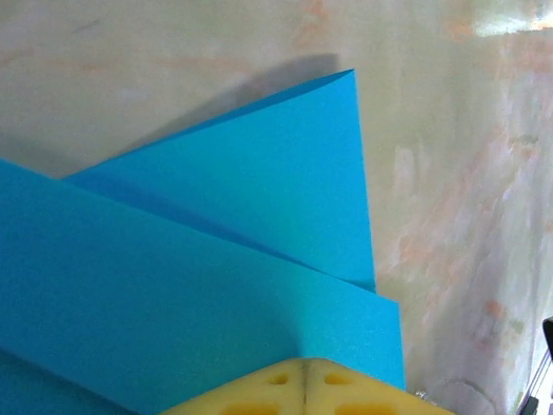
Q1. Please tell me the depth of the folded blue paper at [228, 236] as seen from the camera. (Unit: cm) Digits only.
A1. 7.3

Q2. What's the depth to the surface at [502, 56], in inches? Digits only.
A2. 6.8

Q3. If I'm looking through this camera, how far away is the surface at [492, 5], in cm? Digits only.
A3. 15.4

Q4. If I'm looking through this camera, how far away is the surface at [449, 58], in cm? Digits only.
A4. 13.3

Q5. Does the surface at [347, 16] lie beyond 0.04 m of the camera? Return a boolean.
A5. true

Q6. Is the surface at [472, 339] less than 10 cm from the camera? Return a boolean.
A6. false

